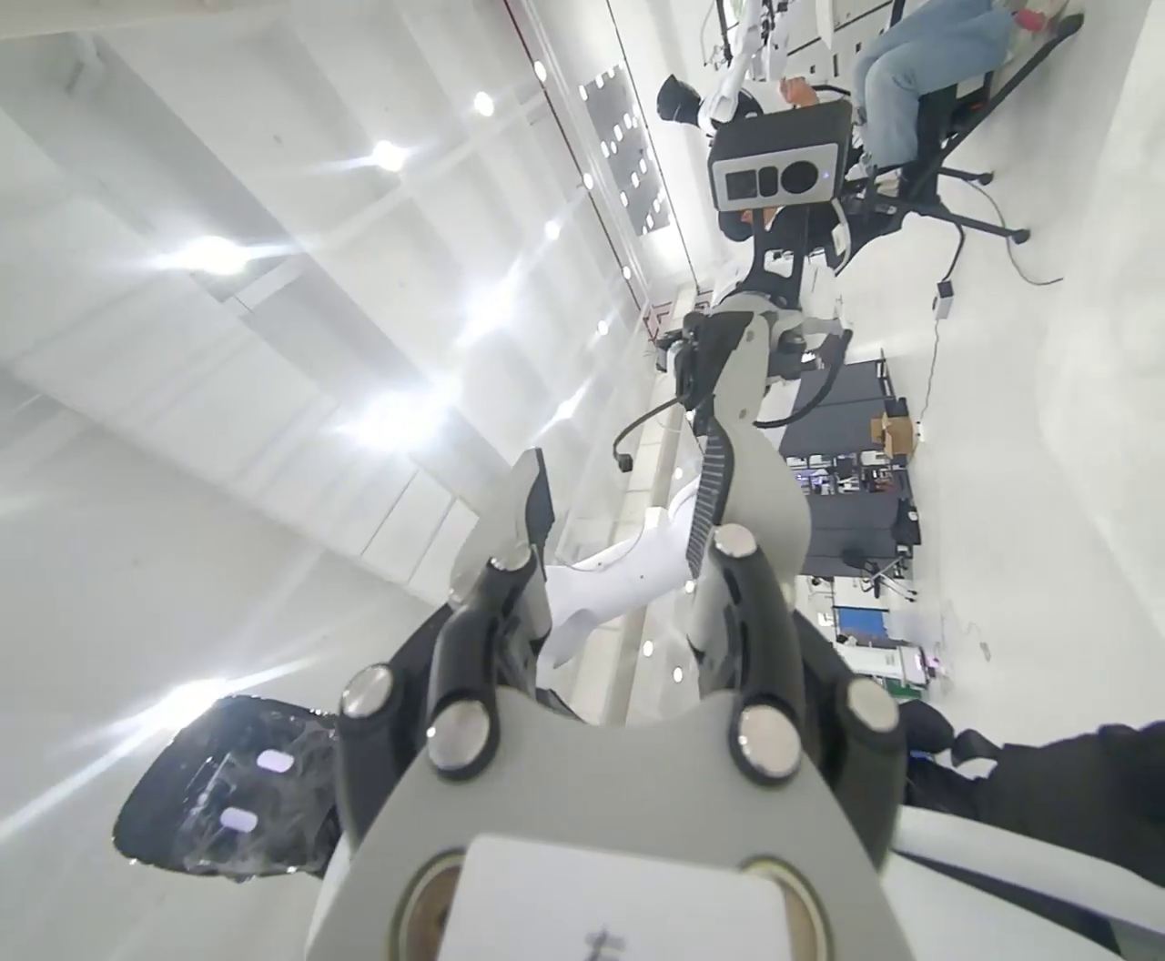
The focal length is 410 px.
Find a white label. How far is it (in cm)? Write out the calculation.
Pixel: (528, 902)
Edge pixels: (455, 898), (783, 898)
Size in the image = 783 - 455 = 328 px
Physical size ~ 3.7 cm
Depth = focal length * physical size / size in the image = 410 * 3.7 / 328 = 4.6 cm
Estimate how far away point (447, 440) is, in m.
4.327
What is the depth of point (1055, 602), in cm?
170.1
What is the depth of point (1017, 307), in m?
1.843
